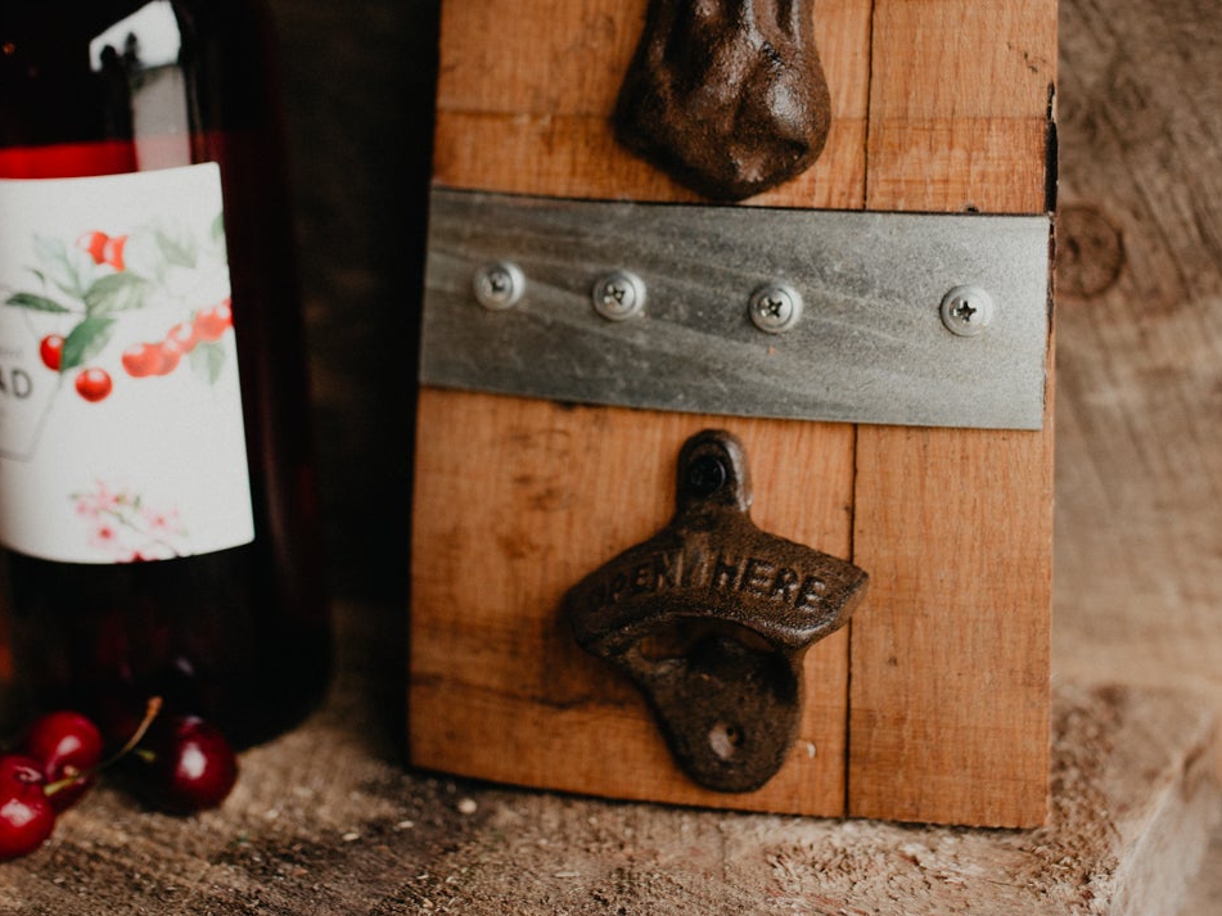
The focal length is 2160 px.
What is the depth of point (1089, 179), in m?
0.554
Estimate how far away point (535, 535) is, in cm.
51.9
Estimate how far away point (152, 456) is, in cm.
51.7
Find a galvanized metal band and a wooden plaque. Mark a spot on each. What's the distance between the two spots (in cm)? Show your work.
Galvanized metal band: at (713, 321), depth ≈ 50.3 cm
Wooden plaque: at (884, 153), depth ≈ 49.6 cm
Gap across the image ≈ 5.5 cm
Depth gap = 50.3 − 49.6 = 0.7 cm
Total distance = √(gap across the image² + depth gap²) = √(5.5² + 0.7²) = 5.5 cm
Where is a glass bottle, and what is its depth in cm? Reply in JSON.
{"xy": [129, 199], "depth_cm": 51.0}
